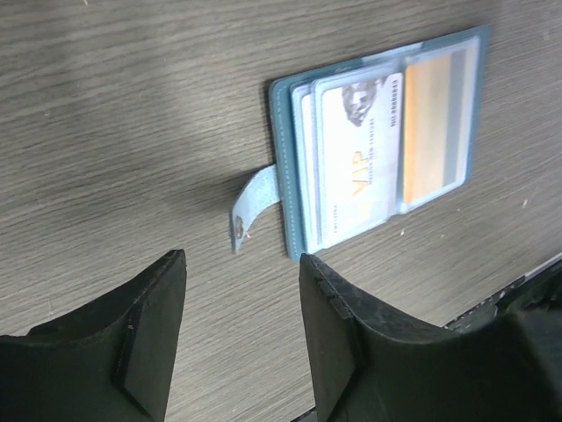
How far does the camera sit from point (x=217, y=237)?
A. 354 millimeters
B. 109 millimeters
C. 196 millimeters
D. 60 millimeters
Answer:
C.
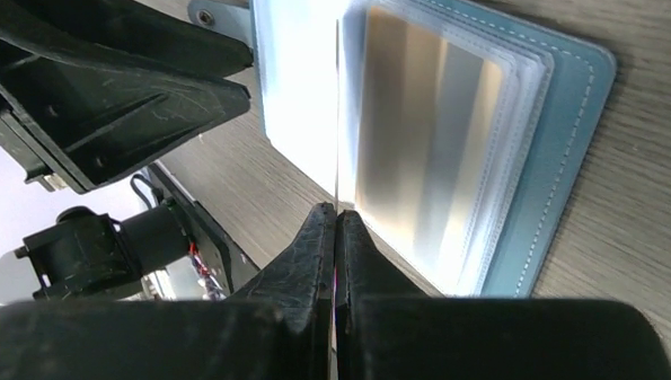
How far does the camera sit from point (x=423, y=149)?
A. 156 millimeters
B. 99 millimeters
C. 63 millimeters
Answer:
A.
